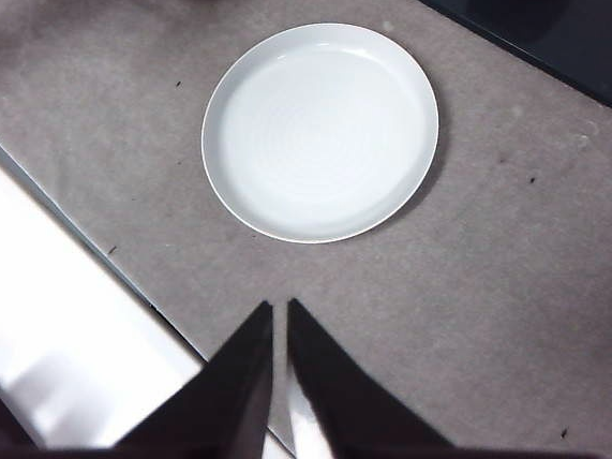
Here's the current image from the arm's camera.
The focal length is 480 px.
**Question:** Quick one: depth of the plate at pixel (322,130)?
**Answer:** Approx. 39.3 centimeters

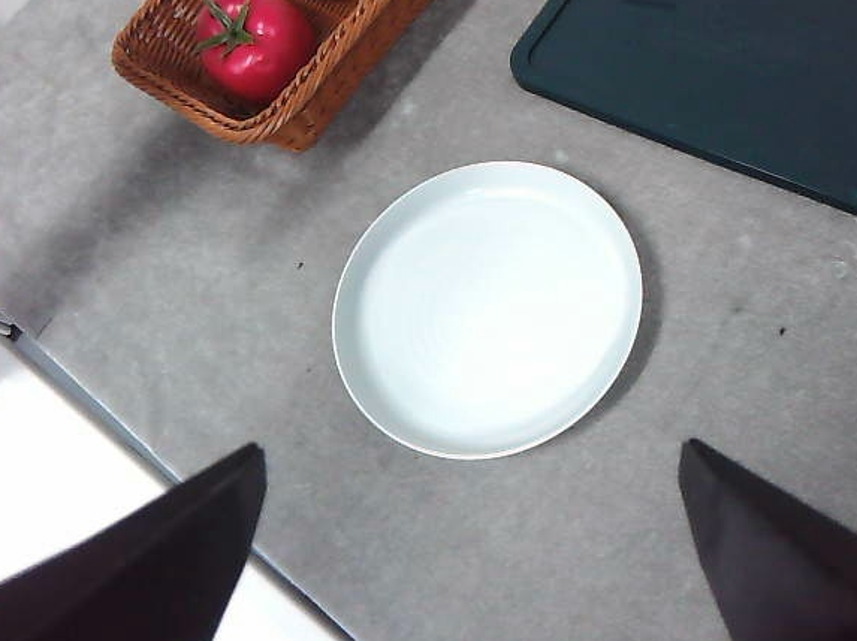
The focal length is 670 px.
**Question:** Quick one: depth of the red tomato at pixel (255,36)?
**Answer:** Approx. 45.4 centimeters

